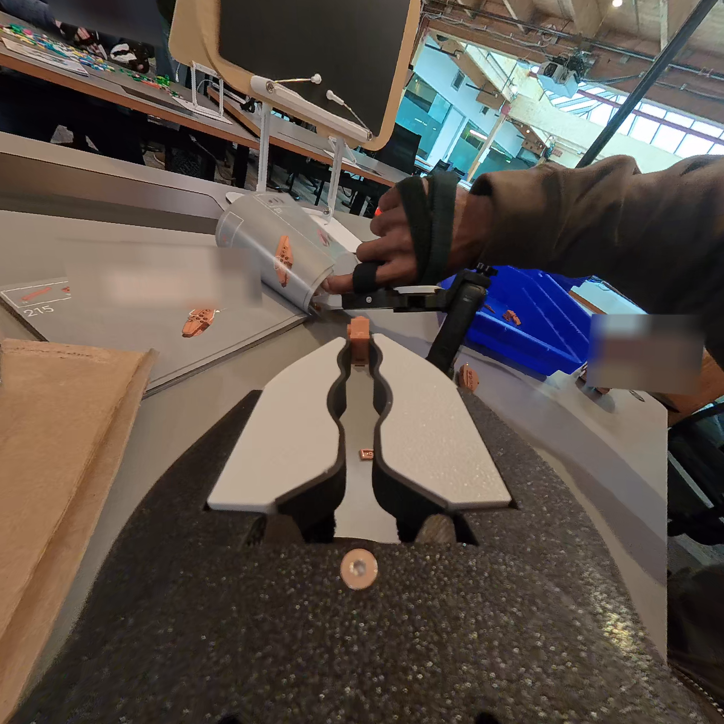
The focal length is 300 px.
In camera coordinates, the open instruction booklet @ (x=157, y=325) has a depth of 0.237 m.
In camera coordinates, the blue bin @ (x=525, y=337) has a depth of 0.443 m.
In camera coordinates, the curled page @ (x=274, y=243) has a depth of 0.319 m.
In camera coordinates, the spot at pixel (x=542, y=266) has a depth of 0.300 m.
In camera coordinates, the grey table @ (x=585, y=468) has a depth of 0.352 m.
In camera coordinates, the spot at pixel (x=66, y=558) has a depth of 0.115 m.
